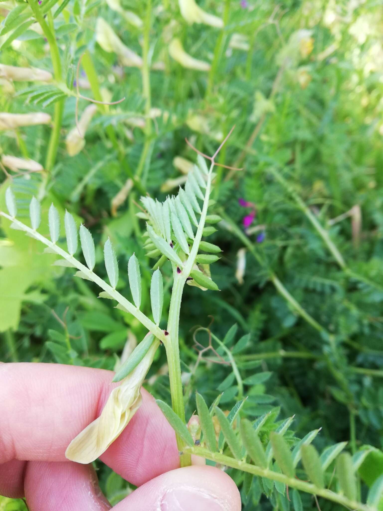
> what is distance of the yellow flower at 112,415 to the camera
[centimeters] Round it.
10 centimeters or so.
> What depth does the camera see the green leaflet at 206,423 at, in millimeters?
It's about 87 millimeters away.
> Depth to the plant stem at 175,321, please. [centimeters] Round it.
It's about 10 centimeters away.
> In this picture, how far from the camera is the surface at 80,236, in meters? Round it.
Somewhere near 0.10 meters.
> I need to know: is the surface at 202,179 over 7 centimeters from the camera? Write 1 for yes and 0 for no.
1
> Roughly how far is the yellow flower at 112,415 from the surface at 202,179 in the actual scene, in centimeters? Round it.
It's about 5 centimeters.
